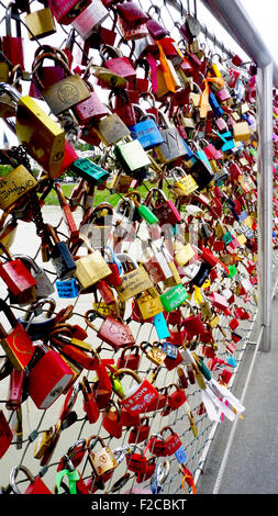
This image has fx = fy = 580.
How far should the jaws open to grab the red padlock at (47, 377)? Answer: Best guess: 40 mm.
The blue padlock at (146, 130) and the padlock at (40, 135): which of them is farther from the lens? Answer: The blue padlock, by depth.
